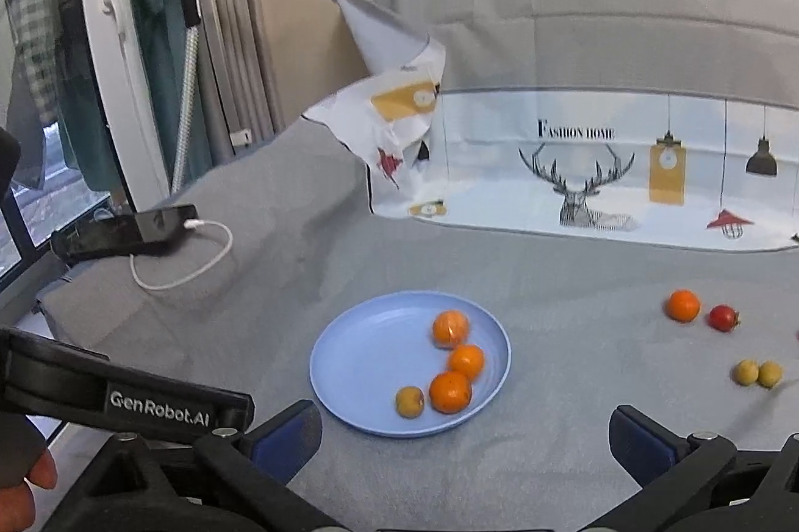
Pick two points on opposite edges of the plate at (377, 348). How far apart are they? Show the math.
Real size ≈ 19.1 cm
Edges: (310, 364), (509, 364)
Size in the image = 509 - 310 = 199 px
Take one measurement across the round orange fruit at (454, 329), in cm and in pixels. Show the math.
Real size ≈ 3.7 cm
Edges: (432, 329), (469, 329)
Size in the image = 469 - 432 = 37 px
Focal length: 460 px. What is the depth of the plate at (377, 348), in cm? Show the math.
Distance = focal length · real size / size in the image = 460 · 19.1 / 199 = 44.2 cm
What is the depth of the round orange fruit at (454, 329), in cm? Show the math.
Distance = focal length · real size / size in the image = 460 · 3.7 / 37 = 46.0 cm
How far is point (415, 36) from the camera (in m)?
0.666
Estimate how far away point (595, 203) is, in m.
0.689
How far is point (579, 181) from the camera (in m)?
0.720
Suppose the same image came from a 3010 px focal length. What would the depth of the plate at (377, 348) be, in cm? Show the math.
Distance = focal length · real size / size in the image = 3010 · 19.1 / 199 = 288.9 cm
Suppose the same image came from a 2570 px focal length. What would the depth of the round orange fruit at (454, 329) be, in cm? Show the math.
Distance = focal length · real size / size in the image = 2570 · 3.7 / 37 = 257.0 cm
